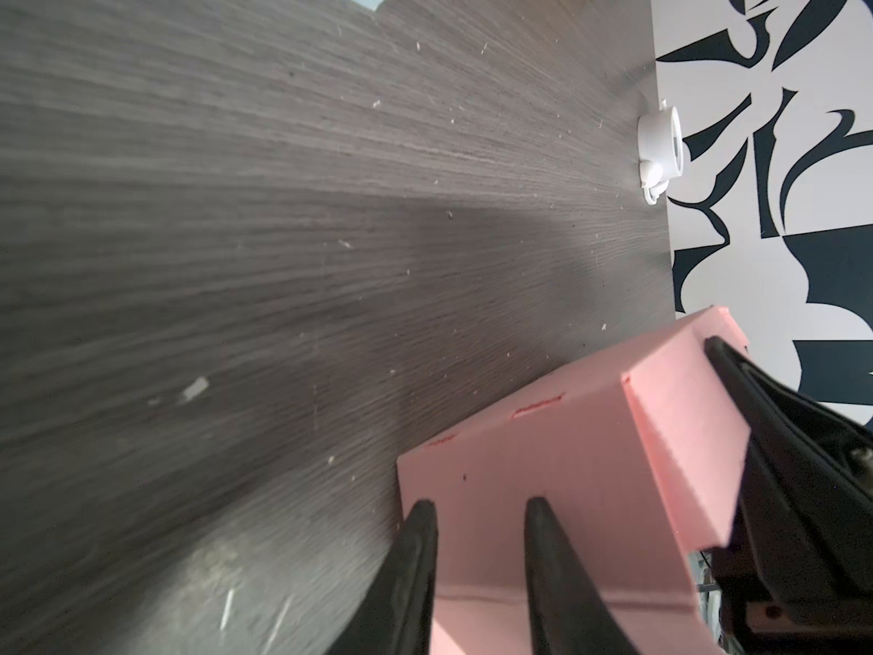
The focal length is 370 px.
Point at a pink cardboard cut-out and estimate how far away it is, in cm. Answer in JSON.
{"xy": [619, 438], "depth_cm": 8.6}
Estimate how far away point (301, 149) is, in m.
0.122
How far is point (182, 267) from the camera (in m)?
0.095
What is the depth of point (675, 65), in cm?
64.9
